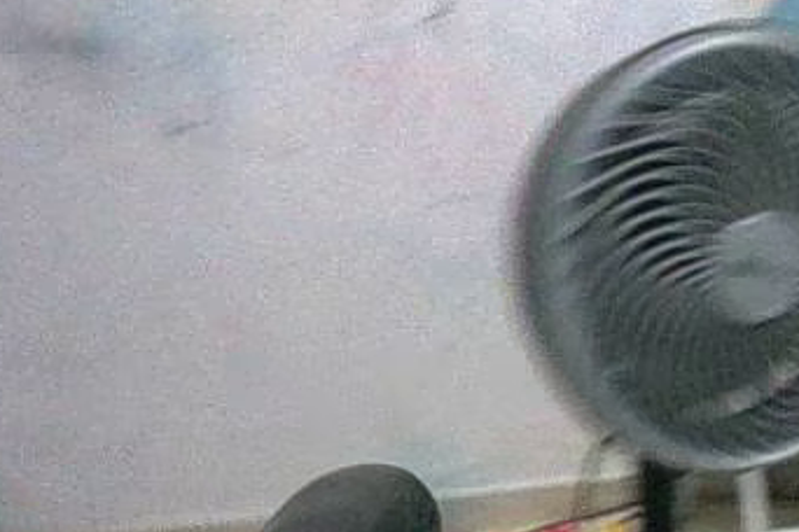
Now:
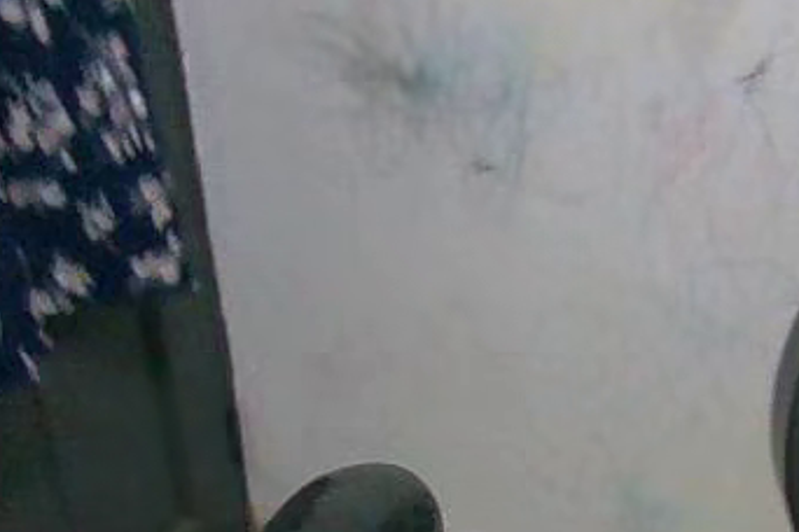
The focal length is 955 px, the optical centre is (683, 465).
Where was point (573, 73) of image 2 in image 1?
[257, 27]
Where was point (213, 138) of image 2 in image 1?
out of view
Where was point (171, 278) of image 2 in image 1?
out of view
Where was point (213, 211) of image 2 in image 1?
out of view
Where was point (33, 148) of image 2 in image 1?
out of view
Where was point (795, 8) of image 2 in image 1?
out of view
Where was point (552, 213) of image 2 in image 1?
[263, 170]
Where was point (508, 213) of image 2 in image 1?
[216, 176]
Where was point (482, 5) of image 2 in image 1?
out of view
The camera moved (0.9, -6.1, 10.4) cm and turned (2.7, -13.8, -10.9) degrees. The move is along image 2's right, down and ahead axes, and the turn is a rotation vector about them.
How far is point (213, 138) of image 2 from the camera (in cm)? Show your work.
Match in image 1: out of view, so can't triangulate
Depth by eye: about 109.6 cm
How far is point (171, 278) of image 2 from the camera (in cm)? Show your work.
Match in image 1: out of view, so can't triangulate
Depth by eye: about 91.6 cm
